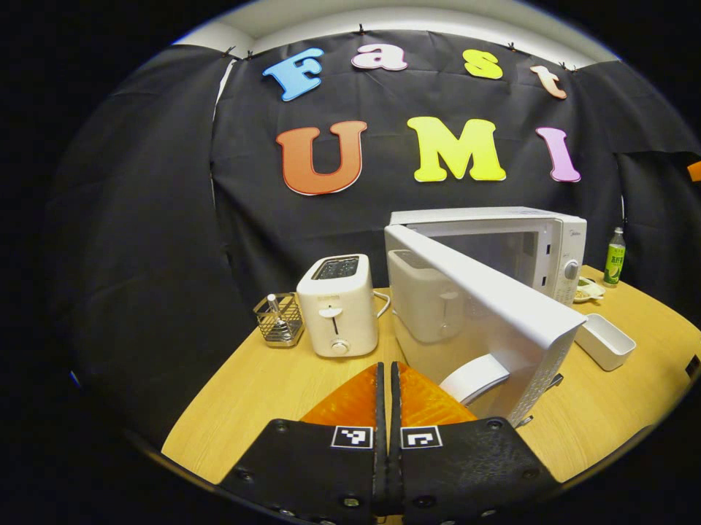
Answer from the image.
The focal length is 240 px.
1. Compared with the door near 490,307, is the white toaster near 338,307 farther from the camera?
yes
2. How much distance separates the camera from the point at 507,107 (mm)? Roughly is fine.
589
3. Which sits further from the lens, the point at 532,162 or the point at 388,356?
point at 532,162
